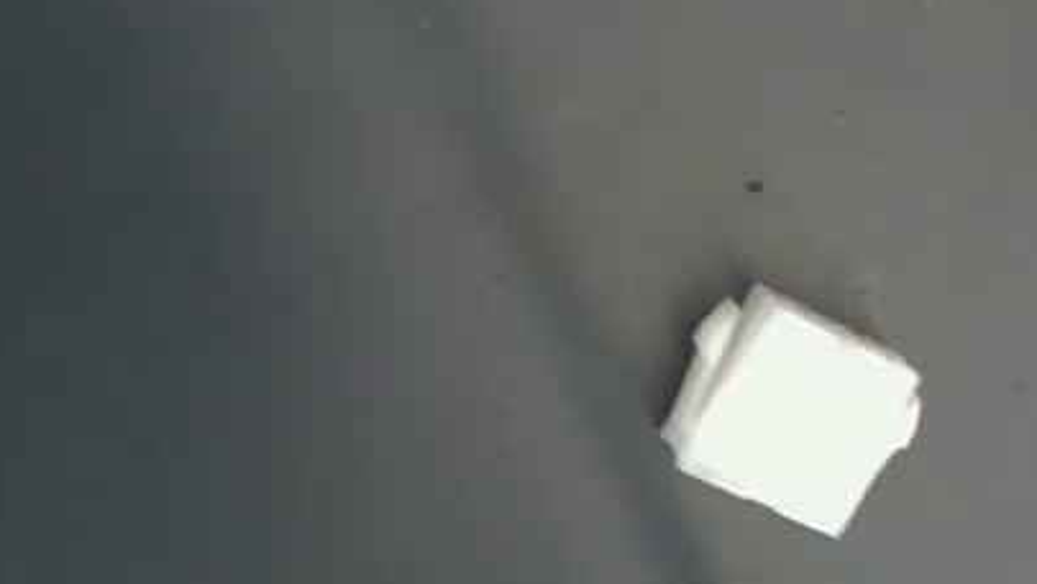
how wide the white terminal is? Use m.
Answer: 0.03m
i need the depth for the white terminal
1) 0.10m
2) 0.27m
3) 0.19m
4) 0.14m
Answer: 3
